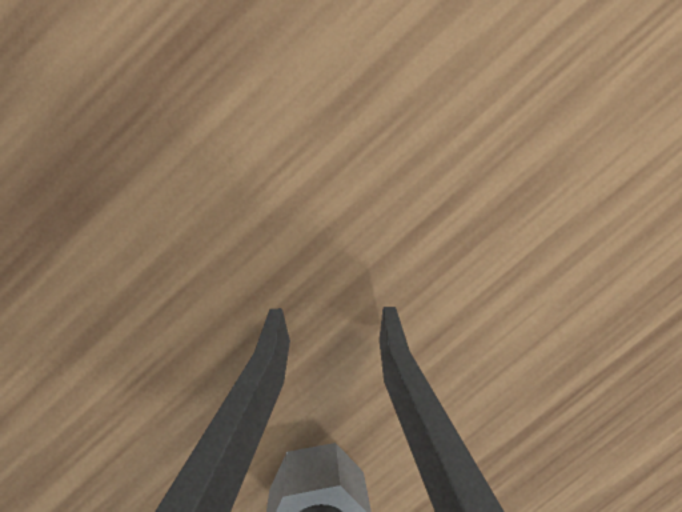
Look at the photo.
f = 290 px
What is the depth value of the nut at (319, 483) (mm)? Reply in plain English. That's 116 millimeters.
Please report the distance between the lens and the point at (101, 287). I need it in mm. Reply in plain English. Roughly 109 millimeters from the viewpoint.
Guess how far the point at (646, 511) is from the lens. I need it in mm. Reply in plain English. Around 166 millimeters.
Guess how far the point at (629, 158) is from the lens. I need it in mm. Reply in plain English. Approximately 120 millimeters.
How distant is the point at (101, 287) from the nut at (319, 483) (mm)? Reply in plain English. I'd say 112 millimeters.
Distance of the point at (276, 263) from the lens (mm)? Reply in plain English. The point at (276, 263) sits about 114 millimeters away.
i need the depth for the point at (436, 102)
I need it in mm. Reply in plain English. 108 millimeters from the camera.
